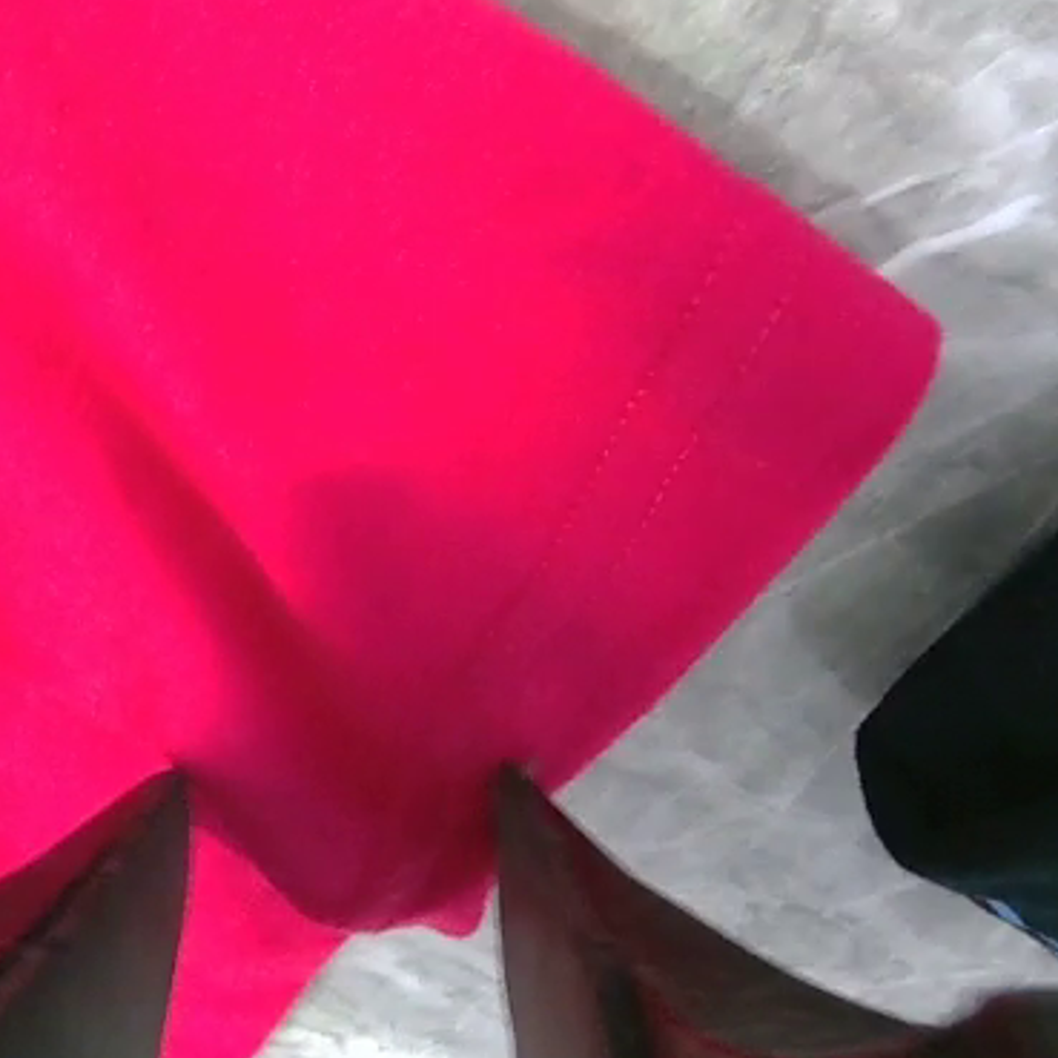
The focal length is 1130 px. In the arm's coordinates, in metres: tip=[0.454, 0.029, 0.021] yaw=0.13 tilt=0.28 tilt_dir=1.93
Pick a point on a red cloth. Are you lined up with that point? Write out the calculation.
Red cloth: pixel (1, 394)
Spot straight below the gripper: (338, 799)
Gap right in the picture ≈ -0.036 m
Gap up in the picture ≈ 0.054 m
Picture right, in the arm's axes = (cos(yaw), sin(yaw)) = (cos(0.13), sin(0.13)) = (0.992, 0.130)
Picture up, in the arm's axes = (-sin(yaw), cos(yaw)) = (-0.130, 0.992)
Move = gap right × picture right + gap up × picture up = -0.036 × (0.992, 0.130) + 0.054 × (-0.130, 0.992) = (-0.043, 0.049) m
Target = tip + move = (0.454, 0.029) + (-0.043, 0.049) = (0.411, 0.078) m
Length of the move = √((-0.043)² + 0.049²) = 0.065 m
Lined up (within 0.02 m)? 0.065 ≥ 0.02, so no
